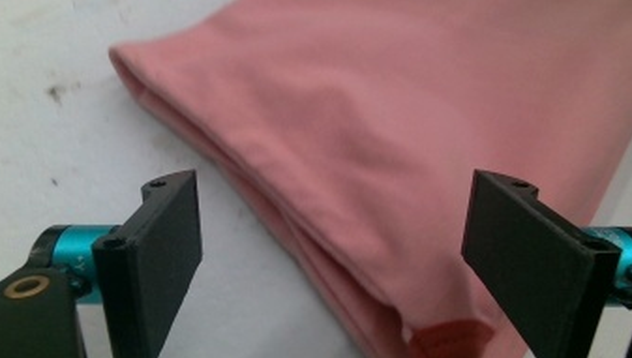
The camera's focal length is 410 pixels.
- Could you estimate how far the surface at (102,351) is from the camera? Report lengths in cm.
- 10.7 centimeters
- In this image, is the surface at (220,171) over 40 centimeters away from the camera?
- No
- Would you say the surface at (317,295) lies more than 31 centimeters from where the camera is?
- No
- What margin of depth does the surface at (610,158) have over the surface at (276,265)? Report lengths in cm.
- 5.4 centimeters
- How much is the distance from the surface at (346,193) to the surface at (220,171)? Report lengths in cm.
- 5.1 centimeters
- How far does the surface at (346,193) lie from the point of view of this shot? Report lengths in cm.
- 13.0 centimeters
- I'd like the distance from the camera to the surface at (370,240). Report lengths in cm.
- 11.7 centimeters
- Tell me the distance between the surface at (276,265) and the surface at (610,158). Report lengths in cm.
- 16.0 centimeters
